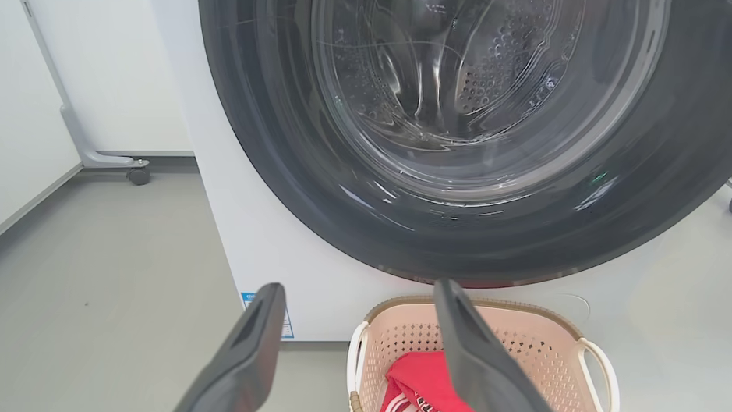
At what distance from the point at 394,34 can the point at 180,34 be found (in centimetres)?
20.4

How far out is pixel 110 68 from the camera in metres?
0.874

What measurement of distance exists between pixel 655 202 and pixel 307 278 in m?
0.392

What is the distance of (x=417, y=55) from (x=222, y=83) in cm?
19.6

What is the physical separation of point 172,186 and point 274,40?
84.0 cm

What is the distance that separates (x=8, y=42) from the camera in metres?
0.741

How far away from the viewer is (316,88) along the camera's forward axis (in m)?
0.388

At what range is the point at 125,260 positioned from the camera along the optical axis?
782 millimetres

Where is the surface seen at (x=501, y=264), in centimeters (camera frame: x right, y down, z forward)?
(14.6, 6.4, 41.3)

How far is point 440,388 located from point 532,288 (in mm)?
188

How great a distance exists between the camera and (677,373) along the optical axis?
0.564 m

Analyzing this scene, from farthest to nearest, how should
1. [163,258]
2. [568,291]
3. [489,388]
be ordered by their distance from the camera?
[163,258]
[568,291]
[489,388]

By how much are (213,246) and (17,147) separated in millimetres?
458

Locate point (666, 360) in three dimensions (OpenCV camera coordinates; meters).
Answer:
(0.469, 0.240, 0.585)

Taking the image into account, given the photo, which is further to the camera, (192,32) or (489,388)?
(192,32)

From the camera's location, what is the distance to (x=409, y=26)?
1.268ft

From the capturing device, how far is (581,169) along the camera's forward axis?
37.5 centimetres

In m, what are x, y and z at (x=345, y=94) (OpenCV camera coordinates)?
(-0.021, -0.115, 0.404)

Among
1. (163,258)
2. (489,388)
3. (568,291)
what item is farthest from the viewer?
(163,258)

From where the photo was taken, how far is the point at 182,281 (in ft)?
2.392

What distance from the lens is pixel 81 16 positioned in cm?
81.1

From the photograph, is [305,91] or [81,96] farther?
[81,96]

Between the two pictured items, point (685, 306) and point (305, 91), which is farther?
point (685, 306)
